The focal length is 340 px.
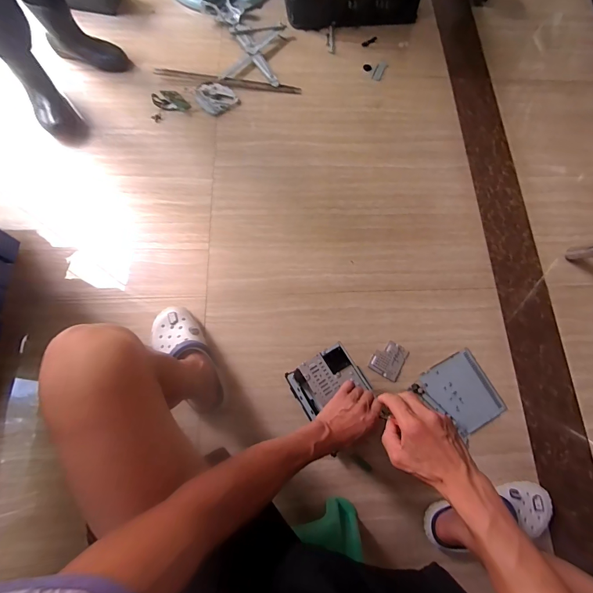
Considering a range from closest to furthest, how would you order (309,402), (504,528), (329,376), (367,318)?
(504,528) < (329,376) < (309,402) < (367,318)

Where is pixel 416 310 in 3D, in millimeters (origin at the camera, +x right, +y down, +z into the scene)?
(315, 38, 860)

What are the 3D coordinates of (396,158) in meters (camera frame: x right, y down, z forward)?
(0.318, -0.428, 1.058)

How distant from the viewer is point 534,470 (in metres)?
0.718

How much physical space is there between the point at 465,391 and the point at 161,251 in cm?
86.5

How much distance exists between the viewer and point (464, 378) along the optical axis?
80.1cm

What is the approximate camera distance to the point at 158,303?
906 mm

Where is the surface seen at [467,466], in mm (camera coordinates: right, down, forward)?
(205, 204, 382)

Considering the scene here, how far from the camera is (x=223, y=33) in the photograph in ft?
3.986

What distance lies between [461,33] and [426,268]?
100.9 centimetres

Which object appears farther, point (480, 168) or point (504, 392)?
point (480, 168)

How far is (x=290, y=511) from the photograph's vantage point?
0.749 metres

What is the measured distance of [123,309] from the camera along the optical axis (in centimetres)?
91.5

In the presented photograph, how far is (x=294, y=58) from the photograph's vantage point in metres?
1.175

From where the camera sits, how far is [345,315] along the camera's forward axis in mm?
889

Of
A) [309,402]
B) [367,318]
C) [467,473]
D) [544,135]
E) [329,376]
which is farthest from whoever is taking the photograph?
[544,135]

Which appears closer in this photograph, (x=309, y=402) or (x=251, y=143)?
(x=309, y=402)

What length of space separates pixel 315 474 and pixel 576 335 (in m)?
0.775

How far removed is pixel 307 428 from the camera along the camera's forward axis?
1.735 ft

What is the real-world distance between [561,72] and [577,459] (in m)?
1.349

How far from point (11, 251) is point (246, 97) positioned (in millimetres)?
773

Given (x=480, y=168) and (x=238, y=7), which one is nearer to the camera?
(x=480, y=168)

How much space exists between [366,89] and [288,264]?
26.95 inches
